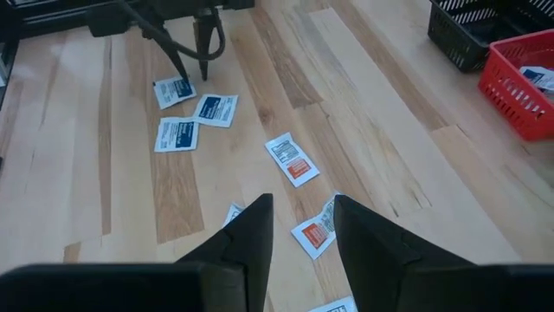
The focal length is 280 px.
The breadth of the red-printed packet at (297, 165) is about 1.2 in.
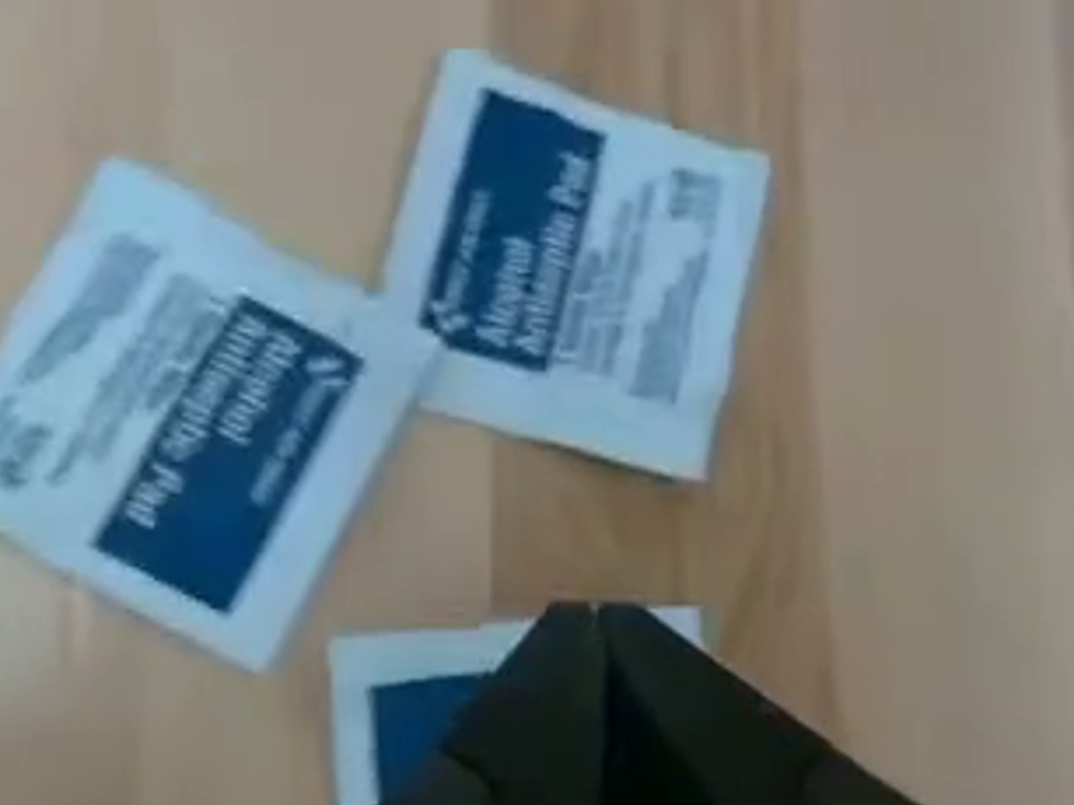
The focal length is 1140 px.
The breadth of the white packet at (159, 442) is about 1.9 in.
